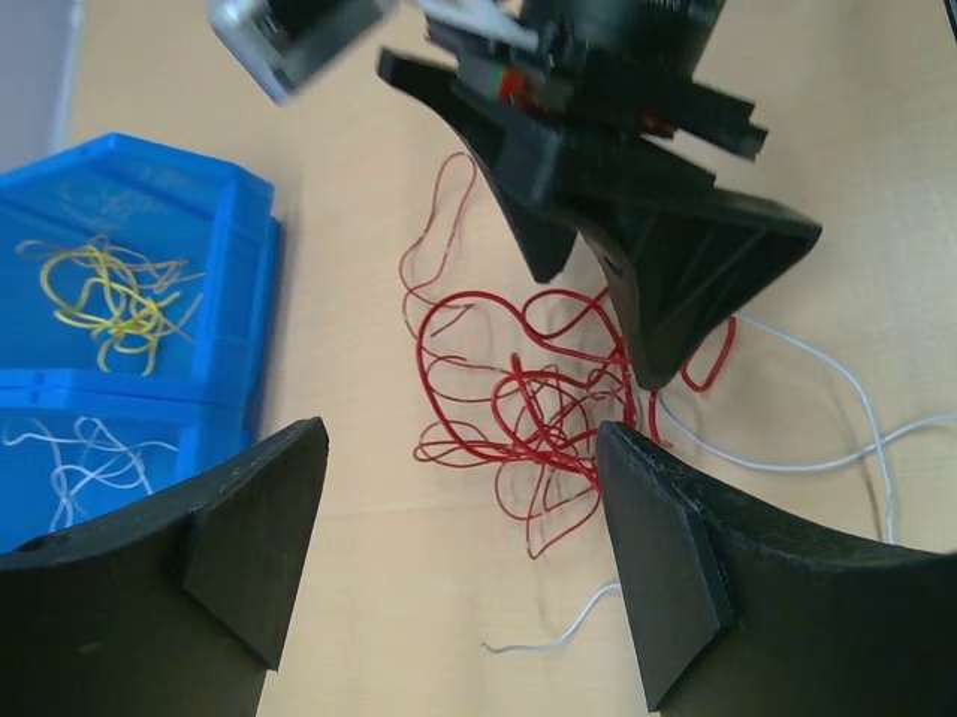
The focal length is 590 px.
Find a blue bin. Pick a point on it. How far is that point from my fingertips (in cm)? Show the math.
Where the fingertips would meet: pixel (459, 430), depth ~ 14.9 cm
Blue bin: pixel (165, 202), depth ~ 40.1 cm
Forward = object depth - fingertip depth = 40.1 - 14.9 = 25.2 cm
Right of the fingertips ~ -21.4 cm
Down from the fingertips ~ -13.0 cm
Straight-line distance = sqrt(forward**2 + right**2 + down**2) = sqrt(25.2**2 + (-21.4)**2 + (-13.0)**2) = 35.5 cm
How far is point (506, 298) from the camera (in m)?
0.32
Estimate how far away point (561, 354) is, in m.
0.30
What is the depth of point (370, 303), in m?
0.37
